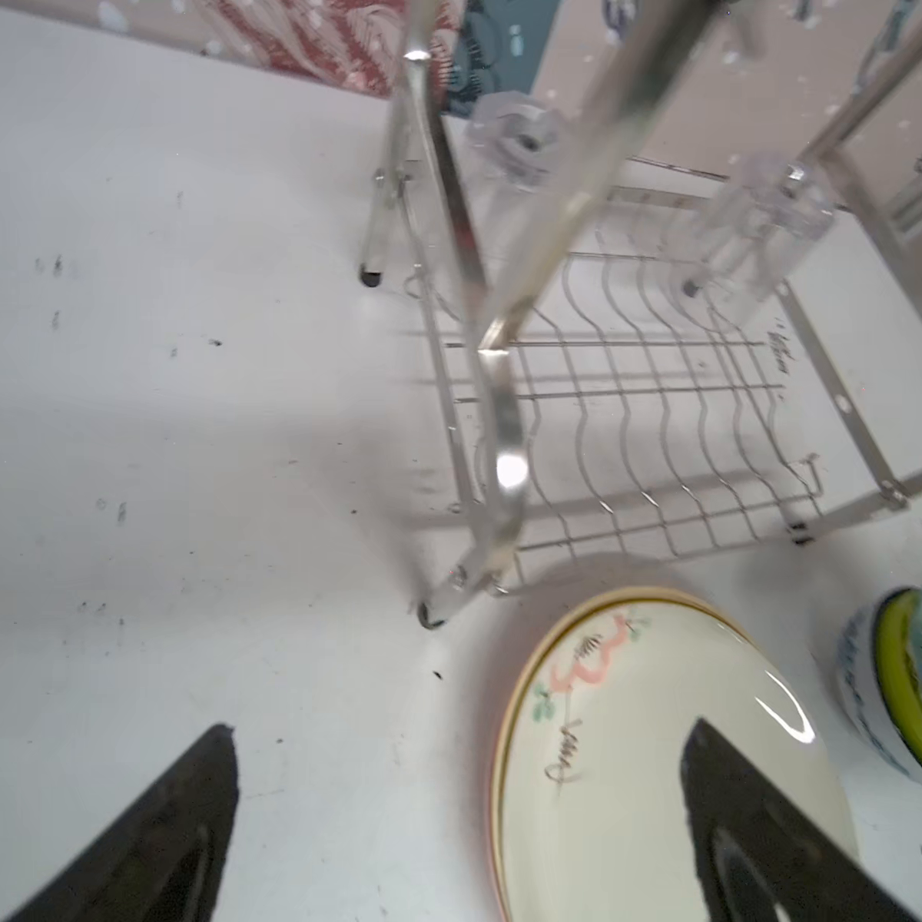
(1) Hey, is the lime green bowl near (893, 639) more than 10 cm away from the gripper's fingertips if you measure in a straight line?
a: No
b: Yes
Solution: b
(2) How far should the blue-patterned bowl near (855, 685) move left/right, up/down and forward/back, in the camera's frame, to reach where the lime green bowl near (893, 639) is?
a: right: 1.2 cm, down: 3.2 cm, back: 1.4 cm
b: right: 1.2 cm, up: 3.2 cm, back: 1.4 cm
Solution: b
